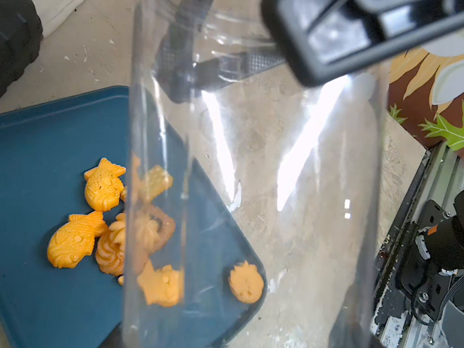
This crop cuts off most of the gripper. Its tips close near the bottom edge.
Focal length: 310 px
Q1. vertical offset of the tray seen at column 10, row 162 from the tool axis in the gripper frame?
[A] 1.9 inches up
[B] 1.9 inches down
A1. B

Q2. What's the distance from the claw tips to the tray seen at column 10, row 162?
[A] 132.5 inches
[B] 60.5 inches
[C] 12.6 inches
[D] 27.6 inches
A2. C

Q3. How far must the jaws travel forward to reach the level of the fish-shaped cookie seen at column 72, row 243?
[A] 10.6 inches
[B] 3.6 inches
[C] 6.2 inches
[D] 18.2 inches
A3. C

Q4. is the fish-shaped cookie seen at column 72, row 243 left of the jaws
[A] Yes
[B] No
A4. A

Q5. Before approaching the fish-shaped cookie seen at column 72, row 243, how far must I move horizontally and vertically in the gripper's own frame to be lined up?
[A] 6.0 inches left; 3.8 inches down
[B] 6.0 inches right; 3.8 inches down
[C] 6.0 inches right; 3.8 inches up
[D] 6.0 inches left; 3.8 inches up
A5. A

